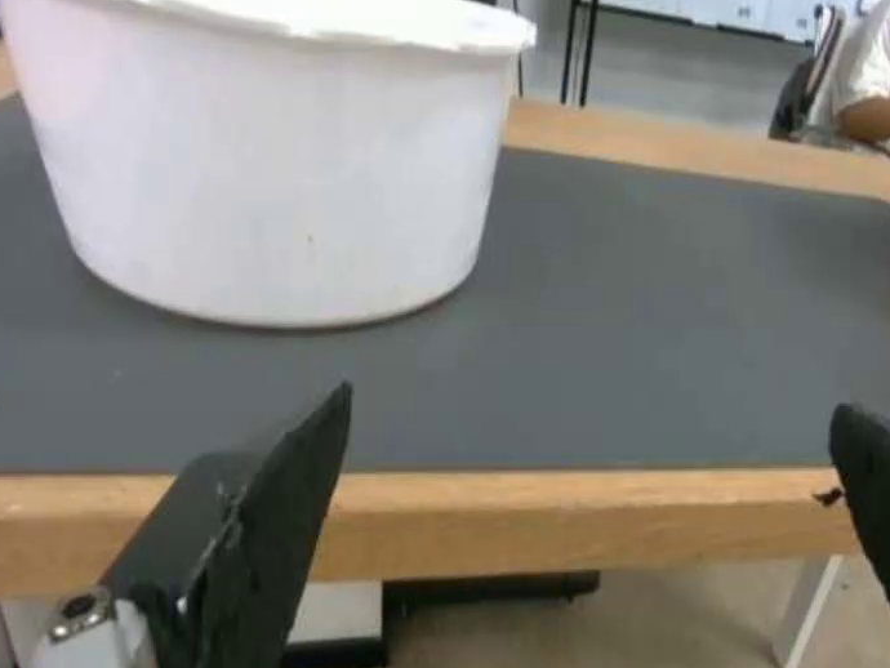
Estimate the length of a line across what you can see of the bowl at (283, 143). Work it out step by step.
Real size ≈ 19.2 cm
Endpoints: (36, 143), (499, 143)
Size in the image = 499 - 36 = 463 px
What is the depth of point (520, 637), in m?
1.278
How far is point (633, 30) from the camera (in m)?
3.029
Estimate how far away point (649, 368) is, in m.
0.316
